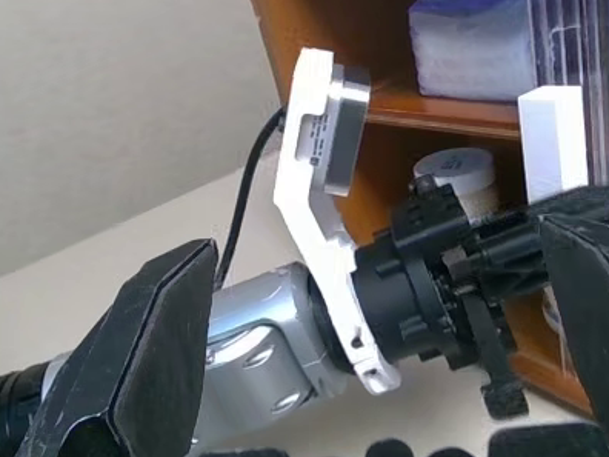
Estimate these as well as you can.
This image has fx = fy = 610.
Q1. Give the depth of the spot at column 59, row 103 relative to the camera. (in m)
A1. about 0.806 m

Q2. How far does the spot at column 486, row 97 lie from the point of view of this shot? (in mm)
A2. about 367 mm

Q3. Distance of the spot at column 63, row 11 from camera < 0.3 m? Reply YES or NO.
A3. NO

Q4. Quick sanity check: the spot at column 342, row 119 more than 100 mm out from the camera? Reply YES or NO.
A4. YES

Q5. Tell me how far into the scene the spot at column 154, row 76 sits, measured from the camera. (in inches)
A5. about 34.0 in

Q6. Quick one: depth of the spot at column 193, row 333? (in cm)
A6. about 9.6 cm

